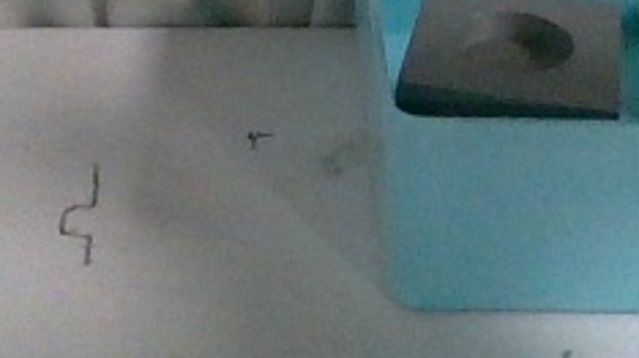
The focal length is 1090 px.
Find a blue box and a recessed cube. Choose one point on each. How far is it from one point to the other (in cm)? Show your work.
Blue box: at (618, 239), depth ≈ 42.7 cm
Recessed cube: at (495, 53), depth ≈ 47.9 cm
Offset in the image plane ≈ 8.1 cm
Depth offset = 47.9 - 42.7 = 5.2 cm
Straight-line distance = √(offset in the image plane² + depth offset²) = √(8.1² + 5.2²) = 9.6 cm
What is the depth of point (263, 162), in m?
0.54
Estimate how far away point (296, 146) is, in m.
0.55
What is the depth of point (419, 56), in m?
0.46
